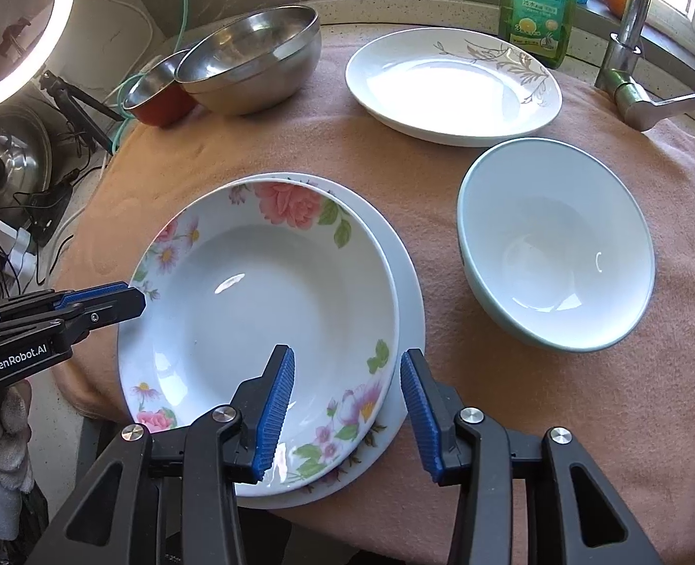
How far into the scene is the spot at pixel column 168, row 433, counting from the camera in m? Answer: 0.071
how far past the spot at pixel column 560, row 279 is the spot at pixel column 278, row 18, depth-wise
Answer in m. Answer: 0.090
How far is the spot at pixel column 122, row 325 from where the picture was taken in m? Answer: 0.164
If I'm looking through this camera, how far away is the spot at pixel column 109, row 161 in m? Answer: 0.365
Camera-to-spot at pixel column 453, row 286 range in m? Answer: 0.169
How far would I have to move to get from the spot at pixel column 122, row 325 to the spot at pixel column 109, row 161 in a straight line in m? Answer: 0.379
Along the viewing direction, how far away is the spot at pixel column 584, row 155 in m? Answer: 0.121
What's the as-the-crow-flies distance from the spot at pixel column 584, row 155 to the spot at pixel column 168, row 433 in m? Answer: 0.214
